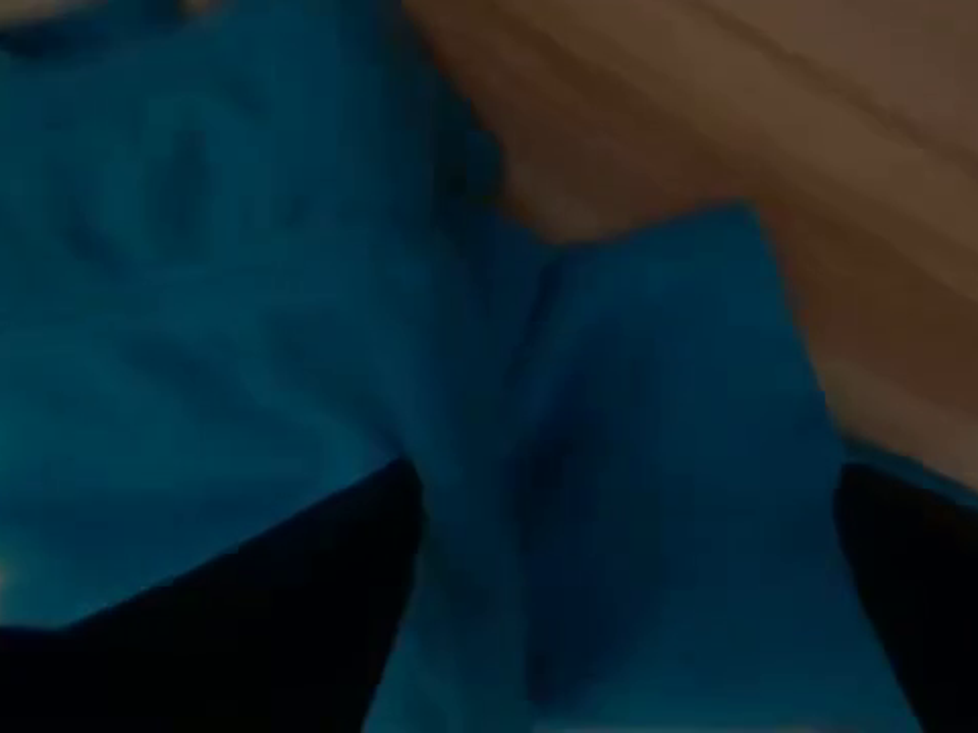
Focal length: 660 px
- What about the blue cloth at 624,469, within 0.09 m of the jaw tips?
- yes
